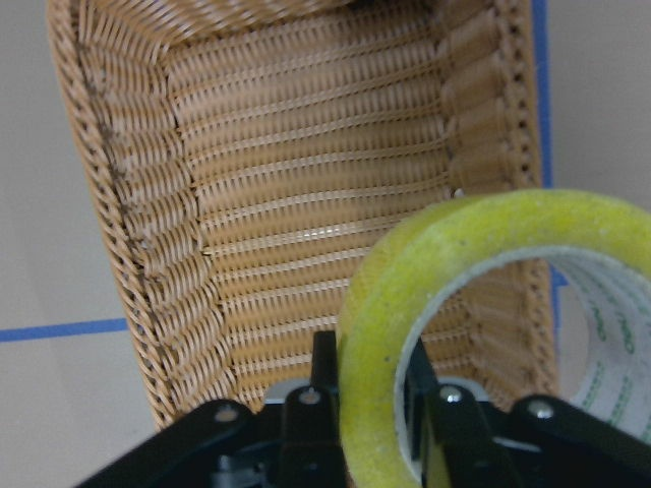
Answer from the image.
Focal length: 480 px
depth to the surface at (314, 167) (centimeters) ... 31.7
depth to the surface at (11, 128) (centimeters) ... 32.4
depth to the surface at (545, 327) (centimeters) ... 27.3
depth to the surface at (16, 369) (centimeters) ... 37.0
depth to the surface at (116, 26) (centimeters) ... 26.5
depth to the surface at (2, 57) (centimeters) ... 31.3
